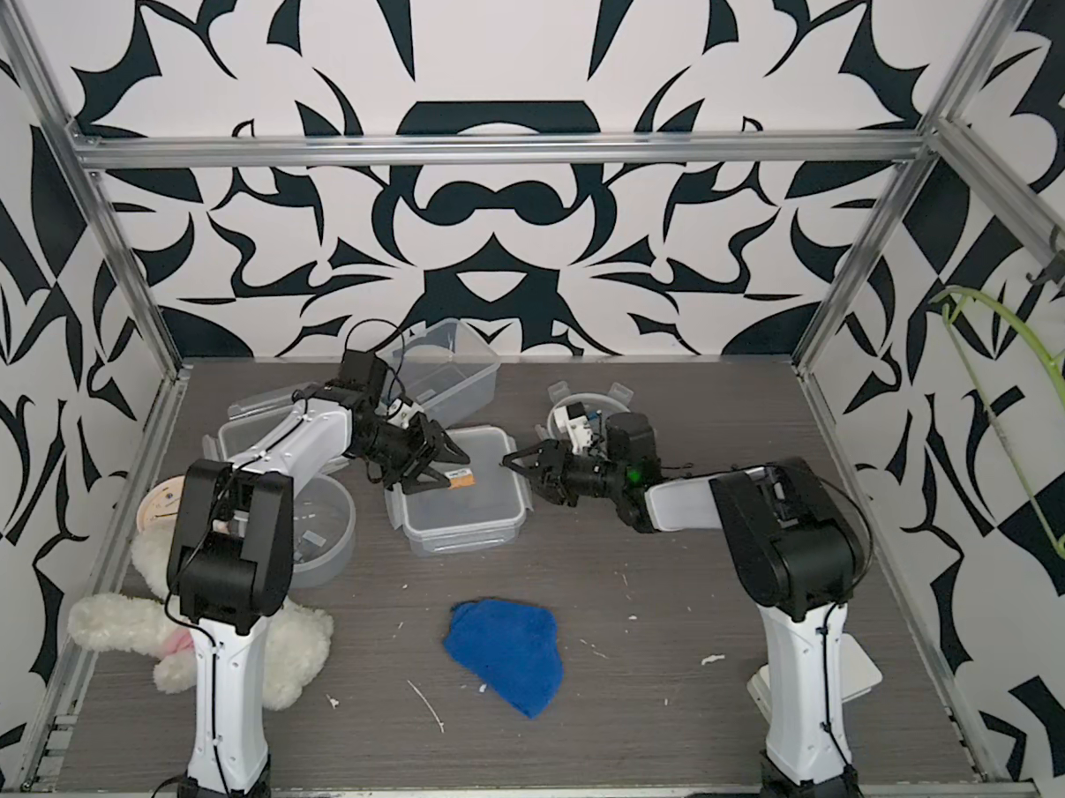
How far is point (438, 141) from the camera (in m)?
0.959
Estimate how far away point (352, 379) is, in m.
0.843
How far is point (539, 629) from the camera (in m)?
0.873
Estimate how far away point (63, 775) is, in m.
0.798
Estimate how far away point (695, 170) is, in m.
0.991
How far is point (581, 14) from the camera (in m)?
0.823
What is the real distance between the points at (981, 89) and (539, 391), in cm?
72.0
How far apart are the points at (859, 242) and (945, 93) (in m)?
0.234
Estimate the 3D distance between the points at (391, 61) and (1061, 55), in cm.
78.6
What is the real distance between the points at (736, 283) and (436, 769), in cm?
89.9
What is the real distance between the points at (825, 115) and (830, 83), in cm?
4.6
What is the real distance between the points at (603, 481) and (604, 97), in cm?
52.2
